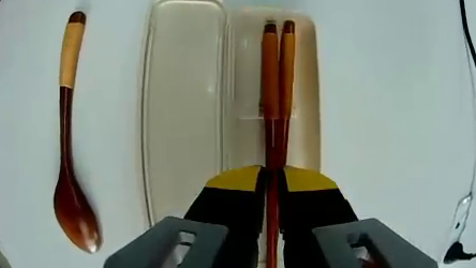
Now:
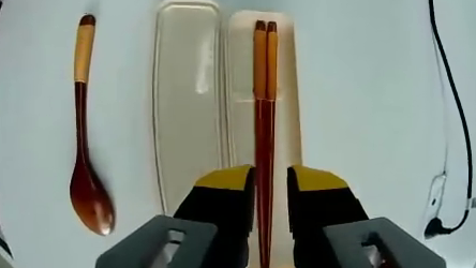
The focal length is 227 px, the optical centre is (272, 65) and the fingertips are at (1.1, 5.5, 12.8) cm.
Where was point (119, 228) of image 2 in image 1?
[106, 246]
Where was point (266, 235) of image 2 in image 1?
[271, 266]
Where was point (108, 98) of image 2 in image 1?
[95, 104]
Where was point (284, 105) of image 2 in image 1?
[301, 110]
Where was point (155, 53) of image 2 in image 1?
[148, 53]
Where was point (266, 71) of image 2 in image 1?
[279, 78]
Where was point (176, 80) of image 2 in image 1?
[171, 85]
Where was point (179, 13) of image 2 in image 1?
[178, 9]
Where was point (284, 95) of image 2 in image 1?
[301, 103]
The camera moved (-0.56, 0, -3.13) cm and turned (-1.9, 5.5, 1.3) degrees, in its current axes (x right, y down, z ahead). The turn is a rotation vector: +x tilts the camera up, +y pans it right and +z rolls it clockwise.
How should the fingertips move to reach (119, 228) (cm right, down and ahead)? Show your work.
Same point in image 1: (106, 246)
Lens distortion: too large to triangulate
Depth ≈ 11.6 cm
Right of the camera ≈ -12.6 cm
Down from the camera ≈ 13.4 cm
From the fingertips = (right, down, depth) - fingertips = (-12.6, 13.4, 11.6) - (1.1, 5.5, 12.8) = (-13.7, 7.9, -1.2) cm
Between the fingers? no
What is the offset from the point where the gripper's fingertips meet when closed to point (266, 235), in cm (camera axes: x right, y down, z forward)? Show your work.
Same point in image 1: (271, 266)
Lens distortion: too large to triangulate
Depth ≈ 15.3 cm
Right of the camera ≈ -0.6 cm
Down from the camera ≈ 14.5 cm
From the fingertips = (right, down, depth) - fingertips = (-0.6, 14.5, 15.3) - (1.1, 5.5, 12.8) = (-1.7, 9.0, 2.5) cm
Between the fingers? no
